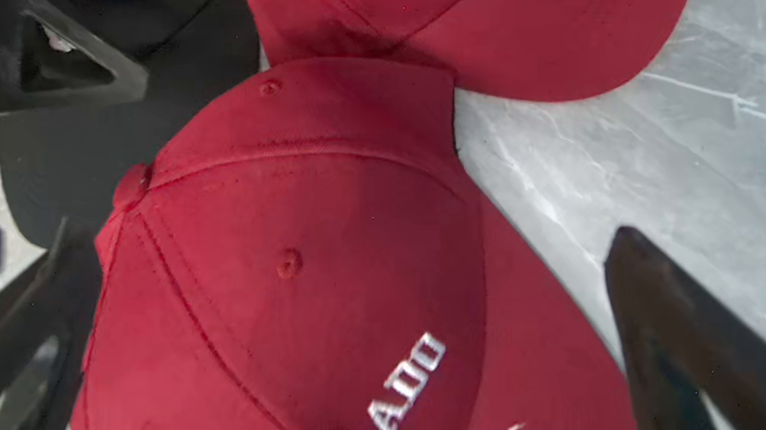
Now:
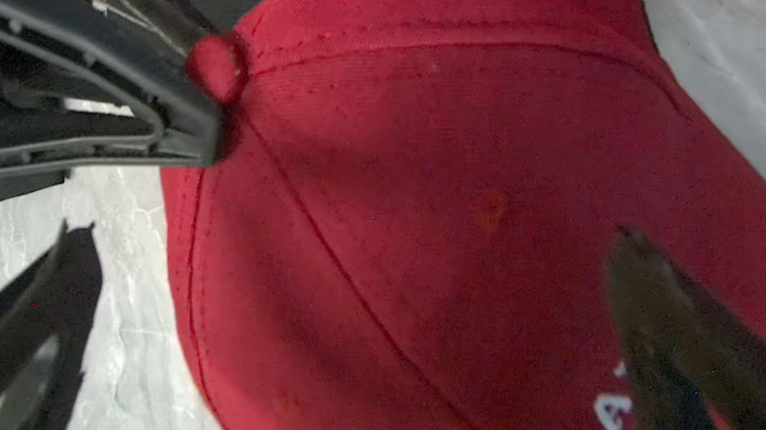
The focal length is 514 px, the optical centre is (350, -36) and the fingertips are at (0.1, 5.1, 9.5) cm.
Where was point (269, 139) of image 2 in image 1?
[155, 232]
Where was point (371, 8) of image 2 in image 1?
[248, 133]
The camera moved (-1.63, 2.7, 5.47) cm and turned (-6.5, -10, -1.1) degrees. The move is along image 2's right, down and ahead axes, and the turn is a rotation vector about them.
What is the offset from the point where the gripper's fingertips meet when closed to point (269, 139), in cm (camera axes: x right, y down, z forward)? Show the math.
Match in image 1: (155, 232)
Lens distortion: small, but non-square pixels can throw off triangulation
Depth ≈ 11.3 cm
Right of the camera ≈ -1.8 cm
Down from the camera ≈ 3.6 cm
Offset = (right, down, depth) - fingertips = (-1.8, 3.6, 11.3) - (0.1, 5.1, 9.5) = (-1.9, -1.5, 1.8) cm
Would closing now pinch that exact spot? no
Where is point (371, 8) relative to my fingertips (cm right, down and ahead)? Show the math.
Match in image 1: (248, 133)
Lens distortion: small, but non-square pixels can throw off triangulation
Depth ≈ 12.0 cm
Right of the camera = (x - centre x) · depth / focal length = (371 - 350) · 12.0 / 514 = 0.5 cm
Down from the camera = (y - centre y) · depth / focal length = (8 - (-36)) · 12.0 / 514 = 1.0 cm
Offset = (right, down, depth) - fingertips = (0.5, 1.0, 12.0) - (0.1, 5.1, 9.5) = (0.4, -4.1, 2.5) cm
Would closing now pinch that exact spot? no
